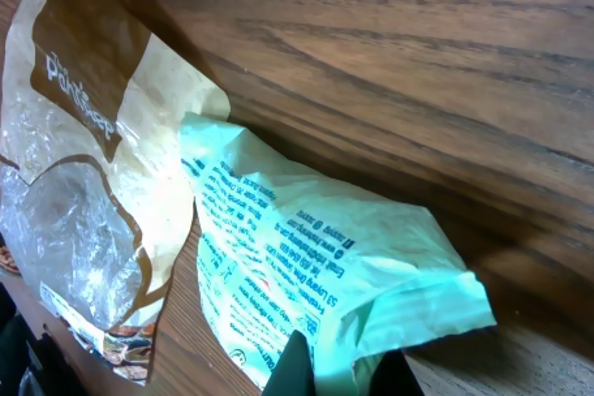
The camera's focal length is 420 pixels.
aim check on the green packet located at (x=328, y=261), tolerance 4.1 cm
Yep

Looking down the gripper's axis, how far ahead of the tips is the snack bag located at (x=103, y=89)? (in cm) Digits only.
10.3

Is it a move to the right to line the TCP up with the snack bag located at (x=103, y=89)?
Nope

